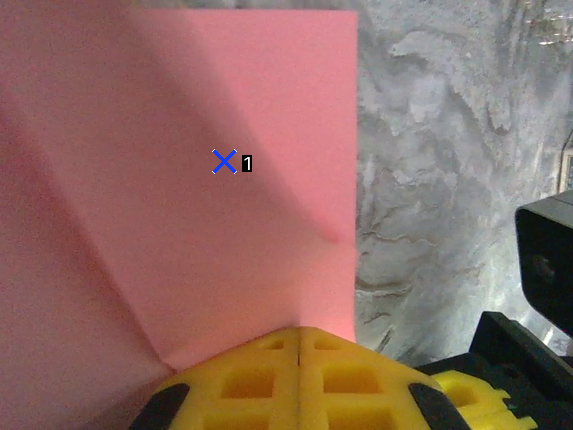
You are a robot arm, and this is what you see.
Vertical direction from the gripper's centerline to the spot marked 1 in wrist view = up
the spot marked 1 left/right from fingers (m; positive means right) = -0.014
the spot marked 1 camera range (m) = 0.066
